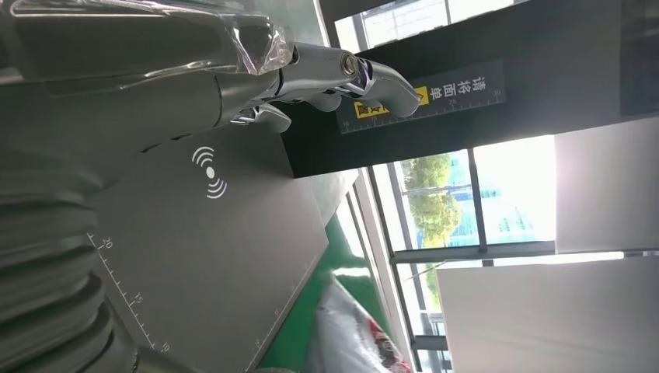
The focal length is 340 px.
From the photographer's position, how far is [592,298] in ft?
5.597

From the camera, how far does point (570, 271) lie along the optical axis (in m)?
1.721

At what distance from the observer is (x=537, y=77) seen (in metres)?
0.344

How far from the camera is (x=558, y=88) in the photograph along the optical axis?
34.2 centimetres

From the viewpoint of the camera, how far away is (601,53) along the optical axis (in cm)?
32.1

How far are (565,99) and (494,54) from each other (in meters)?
0.086

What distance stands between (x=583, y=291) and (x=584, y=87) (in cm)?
185.4

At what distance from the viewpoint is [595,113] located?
339 millimetres

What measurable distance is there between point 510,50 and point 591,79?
8.3 cm

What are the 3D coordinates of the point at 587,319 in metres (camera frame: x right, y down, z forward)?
(1.339, 0.706, 1.722)

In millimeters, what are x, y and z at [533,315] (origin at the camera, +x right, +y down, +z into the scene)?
(1098, 713, 1792)

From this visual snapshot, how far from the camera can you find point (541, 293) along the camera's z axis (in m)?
1.769

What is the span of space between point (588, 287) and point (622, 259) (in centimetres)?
20.7

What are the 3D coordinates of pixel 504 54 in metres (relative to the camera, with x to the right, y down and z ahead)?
(0.182, -0.135, 0.346)

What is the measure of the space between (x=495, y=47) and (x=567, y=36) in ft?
0.211

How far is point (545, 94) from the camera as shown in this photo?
1.138ft

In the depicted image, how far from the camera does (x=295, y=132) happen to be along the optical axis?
0.452 m
